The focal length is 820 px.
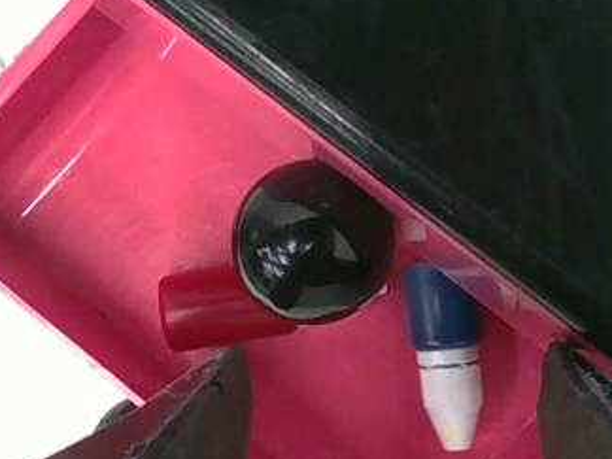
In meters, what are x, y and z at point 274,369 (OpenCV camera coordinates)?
(-0.008, 0.038, 0.223)

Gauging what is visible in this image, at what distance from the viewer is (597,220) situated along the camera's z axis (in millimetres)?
119

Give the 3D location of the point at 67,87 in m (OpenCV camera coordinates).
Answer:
(-0.061, -0.037, 0.224)

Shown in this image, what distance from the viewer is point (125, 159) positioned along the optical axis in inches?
9.10

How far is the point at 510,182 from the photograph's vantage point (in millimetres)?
120

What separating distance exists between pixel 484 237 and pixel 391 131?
2.1cm

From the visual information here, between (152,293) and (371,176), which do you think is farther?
(152,293)

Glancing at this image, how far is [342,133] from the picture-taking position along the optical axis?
12.3cm

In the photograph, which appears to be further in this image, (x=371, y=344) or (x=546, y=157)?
(x=371, y=344)

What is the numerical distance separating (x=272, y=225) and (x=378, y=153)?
0.101 feet

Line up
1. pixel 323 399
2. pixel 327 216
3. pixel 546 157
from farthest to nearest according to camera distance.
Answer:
pixel 323 399 > pixel 327 216 > pixel 546 157

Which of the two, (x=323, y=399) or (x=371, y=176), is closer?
(x=371, y=176)

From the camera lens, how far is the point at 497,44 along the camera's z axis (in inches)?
4.78

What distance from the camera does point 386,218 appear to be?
152 millimetres

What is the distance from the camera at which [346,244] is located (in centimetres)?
14.6

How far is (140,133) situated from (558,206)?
141 millimetres

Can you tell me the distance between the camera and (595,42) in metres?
0.120

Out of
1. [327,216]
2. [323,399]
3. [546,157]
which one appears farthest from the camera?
[323,399]

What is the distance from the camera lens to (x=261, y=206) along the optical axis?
0.485 feet

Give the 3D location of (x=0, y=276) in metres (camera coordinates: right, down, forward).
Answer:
(-0.075, 0.012, 0.211)

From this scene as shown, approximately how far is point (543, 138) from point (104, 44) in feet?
0.455

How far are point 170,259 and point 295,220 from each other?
0.295 ft

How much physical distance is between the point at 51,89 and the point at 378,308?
0.337 ft
